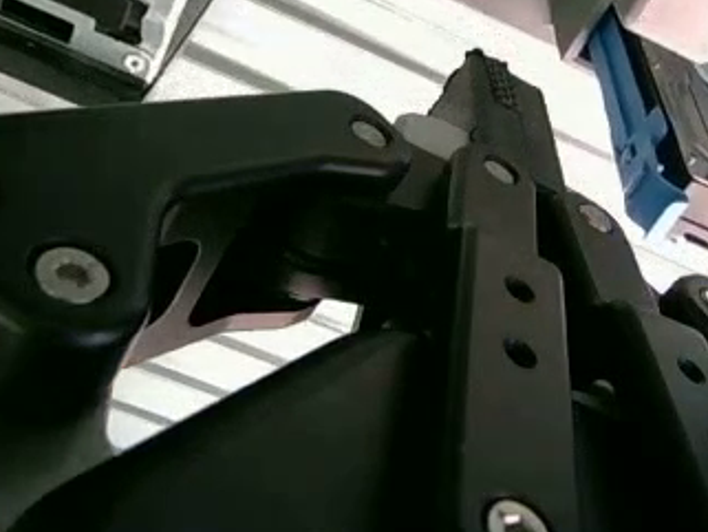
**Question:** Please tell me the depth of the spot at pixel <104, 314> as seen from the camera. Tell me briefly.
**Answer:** Maybe 7.8cm.

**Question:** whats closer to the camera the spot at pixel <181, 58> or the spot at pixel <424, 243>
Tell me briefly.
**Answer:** Closer: the spot at pixel <424, 243>

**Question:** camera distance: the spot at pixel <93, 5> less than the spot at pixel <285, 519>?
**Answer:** no

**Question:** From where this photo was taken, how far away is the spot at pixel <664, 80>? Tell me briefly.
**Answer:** Approximately 26.9cm.

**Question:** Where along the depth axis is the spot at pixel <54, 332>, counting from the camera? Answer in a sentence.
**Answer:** The camera is 7.4cm from the spot at pixel <54, 332>.

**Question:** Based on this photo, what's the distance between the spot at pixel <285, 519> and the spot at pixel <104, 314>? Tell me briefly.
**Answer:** approx 2.3cm

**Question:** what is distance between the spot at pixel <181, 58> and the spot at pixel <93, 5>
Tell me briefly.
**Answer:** Roughly 19.6cm.

